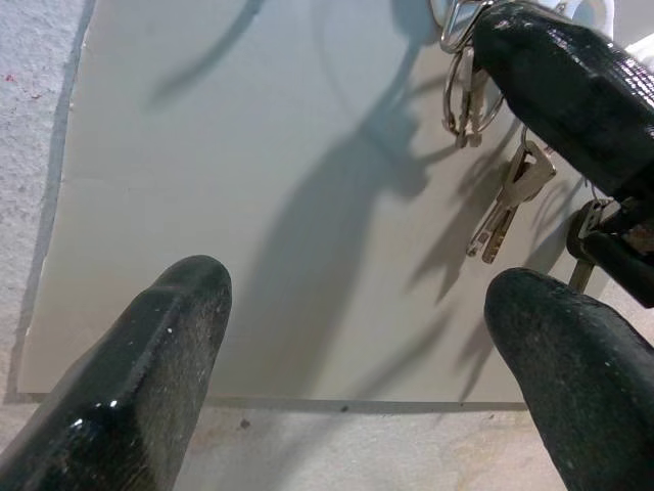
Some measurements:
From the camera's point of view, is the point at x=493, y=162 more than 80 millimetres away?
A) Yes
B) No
A
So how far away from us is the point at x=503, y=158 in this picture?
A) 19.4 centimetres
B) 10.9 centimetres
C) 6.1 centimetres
A
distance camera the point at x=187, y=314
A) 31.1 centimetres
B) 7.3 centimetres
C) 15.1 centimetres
B
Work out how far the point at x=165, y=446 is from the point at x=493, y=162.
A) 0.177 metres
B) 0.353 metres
A
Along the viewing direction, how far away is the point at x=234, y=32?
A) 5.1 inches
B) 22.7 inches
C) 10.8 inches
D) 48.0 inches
A
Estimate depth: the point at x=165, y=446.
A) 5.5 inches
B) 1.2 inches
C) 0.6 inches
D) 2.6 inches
D
